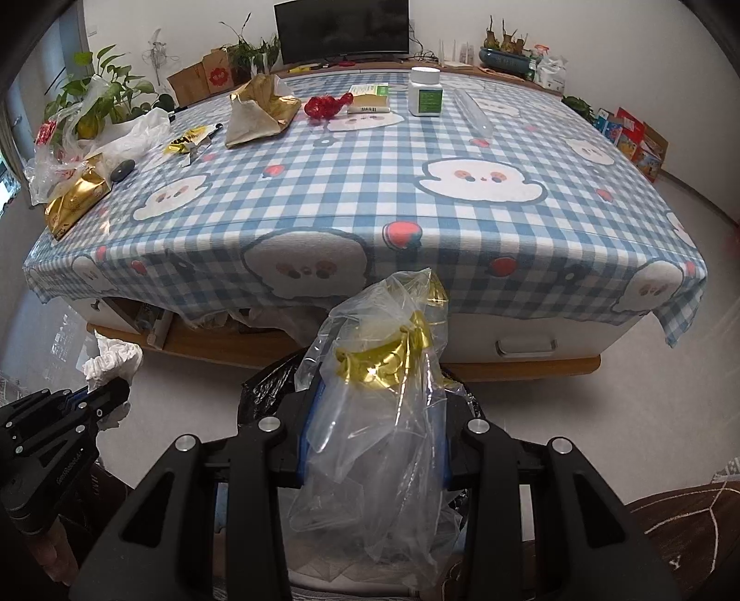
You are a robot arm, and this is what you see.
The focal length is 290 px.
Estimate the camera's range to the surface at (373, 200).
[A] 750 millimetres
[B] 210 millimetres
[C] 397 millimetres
B
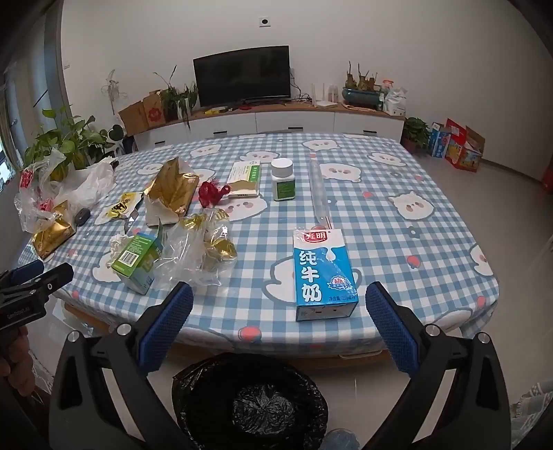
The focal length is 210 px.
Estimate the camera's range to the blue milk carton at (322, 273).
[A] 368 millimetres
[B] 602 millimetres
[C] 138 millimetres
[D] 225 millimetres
D
